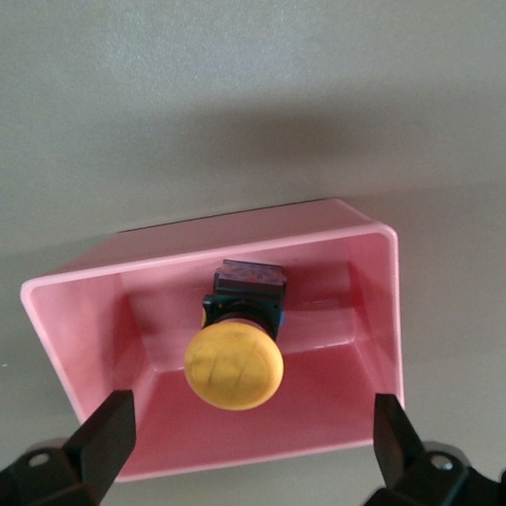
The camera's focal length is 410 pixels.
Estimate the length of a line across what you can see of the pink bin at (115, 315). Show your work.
True span: about 14.2 cm
Edges: (54, 367), (398, 314)
Span in the image = sqrt((398 - 54)^2 + (367 - 314)^2) = 348 px
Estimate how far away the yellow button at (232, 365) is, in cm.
15.9
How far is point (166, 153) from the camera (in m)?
0.204
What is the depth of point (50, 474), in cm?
9.7
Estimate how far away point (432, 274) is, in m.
0.238
